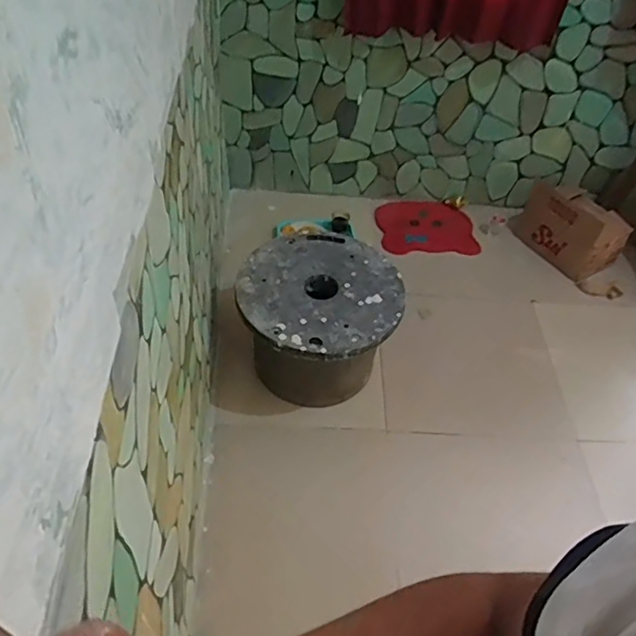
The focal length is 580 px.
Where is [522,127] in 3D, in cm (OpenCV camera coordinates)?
(79.0, -73.7, 223.2)

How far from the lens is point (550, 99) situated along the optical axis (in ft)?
6.911

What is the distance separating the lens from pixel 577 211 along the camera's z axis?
2.231 metres

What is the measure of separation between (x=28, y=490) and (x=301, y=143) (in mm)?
2078

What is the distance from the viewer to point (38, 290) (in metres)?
0.444

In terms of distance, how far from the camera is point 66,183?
20.03 inches

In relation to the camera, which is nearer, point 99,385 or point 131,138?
point 99,385

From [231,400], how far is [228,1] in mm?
1310

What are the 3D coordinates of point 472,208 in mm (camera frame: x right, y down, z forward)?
(678, -479, 2529)

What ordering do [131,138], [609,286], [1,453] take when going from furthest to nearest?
1. [609,286]
2. [131,138]
3. [1,453]

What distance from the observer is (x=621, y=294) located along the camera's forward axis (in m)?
2.298

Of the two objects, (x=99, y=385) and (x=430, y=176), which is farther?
(x=430, y=176)

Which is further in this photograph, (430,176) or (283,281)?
(430,176)

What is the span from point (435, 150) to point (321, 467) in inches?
53.14

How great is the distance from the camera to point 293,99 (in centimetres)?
217.2

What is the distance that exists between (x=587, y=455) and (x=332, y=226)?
1245 mm

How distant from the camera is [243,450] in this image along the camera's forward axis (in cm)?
181.1

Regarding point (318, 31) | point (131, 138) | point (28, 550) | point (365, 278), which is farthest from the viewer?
point (318, 31)

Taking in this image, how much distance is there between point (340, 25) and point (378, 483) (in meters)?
1.480

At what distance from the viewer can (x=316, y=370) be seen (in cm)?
182.8

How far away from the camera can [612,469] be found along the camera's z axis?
1.781 m

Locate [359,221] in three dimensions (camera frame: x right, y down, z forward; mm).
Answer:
(172, -404, 2404)

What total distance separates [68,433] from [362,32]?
1.790 meters
